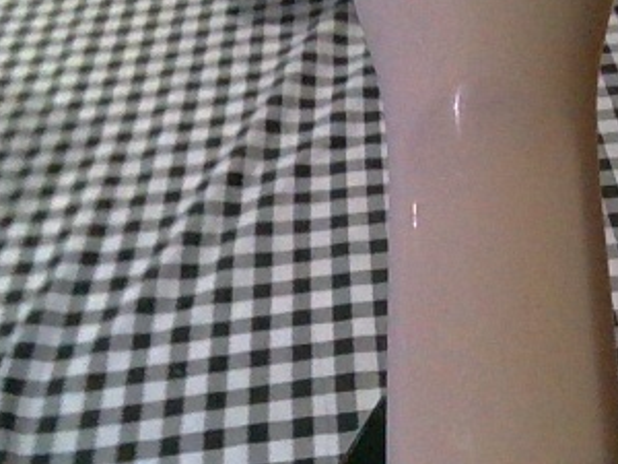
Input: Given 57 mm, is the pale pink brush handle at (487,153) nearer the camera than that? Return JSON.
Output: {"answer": false}
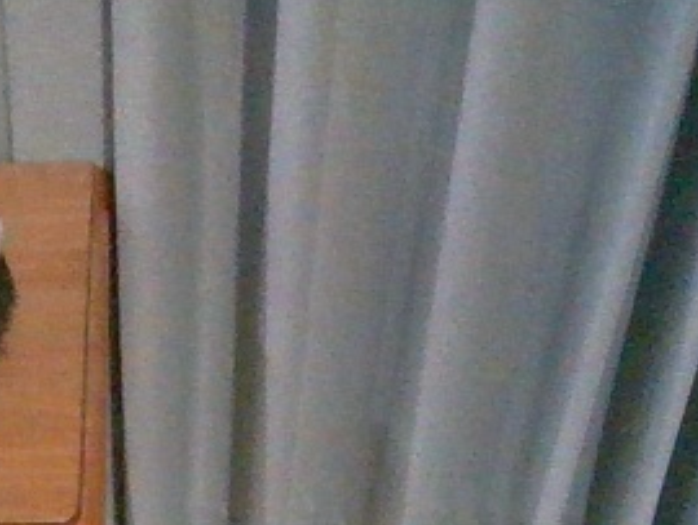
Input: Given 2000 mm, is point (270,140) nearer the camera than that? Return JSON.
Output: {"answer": true}
